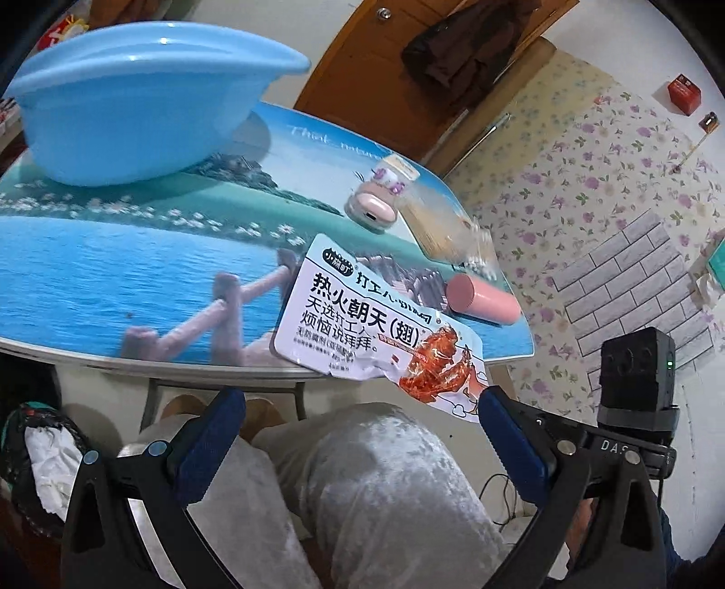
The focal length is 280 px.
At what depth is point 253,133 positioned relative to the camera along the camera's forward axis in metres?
0.23

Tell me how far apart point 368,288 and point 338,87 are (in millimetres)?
1507

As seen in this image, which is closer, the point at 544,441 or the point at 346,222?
the point at 544,441

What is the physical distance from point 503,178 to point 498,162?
115mm

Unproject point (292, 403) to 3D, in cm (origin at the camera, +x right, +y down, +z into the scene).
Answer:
(-16.7, 23.5, 63.4)

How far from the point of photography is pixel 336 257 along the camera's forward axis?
182 mm

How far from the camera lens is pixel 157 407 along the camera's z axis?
0.46m

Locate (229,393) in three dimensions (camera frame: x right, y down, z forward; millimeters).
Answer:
(-50, 33, 93)

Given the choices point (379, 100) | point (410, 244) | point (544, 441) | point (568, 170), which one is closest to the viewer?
point (544, 441)

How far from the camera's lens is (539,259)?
106.0 cm

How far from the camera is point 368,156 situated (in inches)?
13.20

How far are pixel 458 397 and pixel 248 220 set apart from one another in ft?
0.58

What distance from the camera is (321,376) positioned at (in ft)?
0.45

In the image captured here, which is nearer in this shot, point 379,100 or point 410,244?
point 410,244

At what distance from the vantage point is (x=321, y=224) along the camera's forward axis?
0.20m

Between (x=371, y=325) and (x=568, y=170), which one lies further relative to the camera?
(x=568, y=170)

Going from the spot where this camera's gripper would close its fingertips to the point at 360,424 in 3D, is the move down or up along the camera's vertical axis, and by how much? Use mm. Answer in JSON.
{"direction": "down", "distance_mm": 70}

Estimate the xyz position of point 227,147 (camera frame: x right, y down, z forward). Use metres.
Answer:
(-0.116, -0.138, 0.191)

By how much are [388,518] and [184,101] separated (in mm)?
283

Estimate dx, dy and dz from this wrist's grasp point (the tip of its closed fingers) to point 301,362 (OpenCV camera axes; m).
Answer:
(-0.029, -0.008, 0.002)

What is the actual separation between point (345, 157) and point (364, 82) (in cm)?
132.9

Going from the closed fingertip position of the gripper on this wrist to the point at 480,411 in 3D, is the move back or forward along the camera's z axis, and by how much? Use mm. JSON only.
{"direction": "back", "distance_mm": 28}

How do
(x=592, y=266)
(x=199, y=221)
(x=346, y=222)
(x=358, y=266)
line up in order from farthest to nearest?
(x=592, y=266) → (x=346, y=222) → (x=358, y=266) → (x=199, y=221)

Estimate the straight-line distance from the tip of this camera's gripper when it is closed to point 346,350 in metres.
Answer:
0.02

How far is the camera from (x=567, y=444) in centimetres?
6.1

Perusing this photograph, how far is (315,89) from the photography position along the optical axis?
112.7cm

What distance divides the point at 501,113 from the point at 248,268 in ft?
5.82
